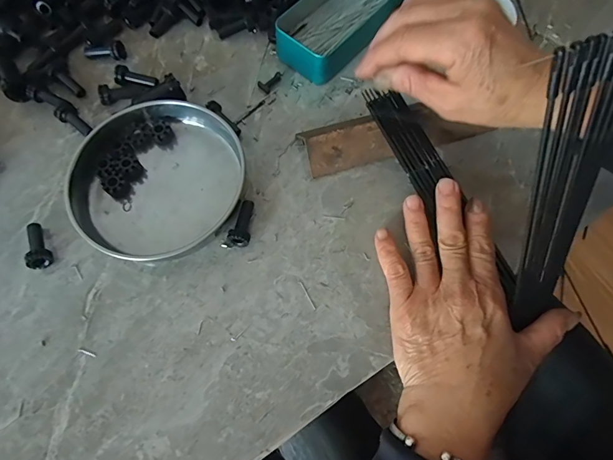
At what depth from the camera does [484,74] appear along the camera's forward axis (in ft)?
0.775

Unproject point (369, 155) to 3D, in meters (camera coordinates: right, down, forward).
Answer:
(0.055, -0.066, 0.336)

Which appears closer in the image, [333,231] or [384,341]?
[384,341]

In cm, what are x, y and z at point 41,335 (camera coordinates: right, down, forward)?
(-19.8, 7.9, 28.5)

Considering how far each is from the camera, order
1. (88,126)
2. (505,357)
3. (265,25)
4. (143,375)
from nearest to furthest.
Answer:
(505,357) < (143,375) < (88,126) < (265,25)

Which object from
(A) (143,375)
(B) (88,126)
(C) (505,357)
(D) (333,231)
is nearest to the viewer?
(C) (505,357)

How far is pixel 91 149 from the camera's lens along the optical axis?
1.072 ft

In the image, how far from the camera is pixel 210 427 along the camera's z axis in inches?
10.33

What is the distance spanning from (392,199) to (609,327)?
1155 mm

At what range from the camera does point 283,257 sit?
30.8 cm

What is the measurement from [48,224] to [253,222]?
17.5 centimetres

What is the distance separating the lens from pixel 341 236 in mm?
314

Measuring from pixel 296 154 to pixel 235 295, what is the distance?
13.5 centimetres

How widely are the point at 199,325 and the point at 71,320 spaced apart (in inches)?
3.81

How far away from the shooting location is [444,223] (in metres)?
0.291

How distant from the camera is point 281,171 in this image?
1.108ft

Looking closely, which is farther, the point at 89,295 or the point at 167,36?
the point at 167,36

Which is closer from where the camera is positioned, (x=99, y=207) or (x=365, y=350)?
(x=365, y=350)

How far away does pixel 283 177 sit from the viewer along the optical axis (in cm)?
33.6

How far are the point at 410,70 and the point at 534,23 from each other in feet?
0.827

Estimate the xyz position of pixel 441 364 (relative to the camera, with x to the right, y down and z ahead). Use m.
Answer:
(0.088, 0.088, 0.249)

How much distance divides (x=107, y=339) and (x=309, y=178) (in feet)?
0.668

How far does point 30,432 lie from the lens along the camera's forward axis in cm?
26.2
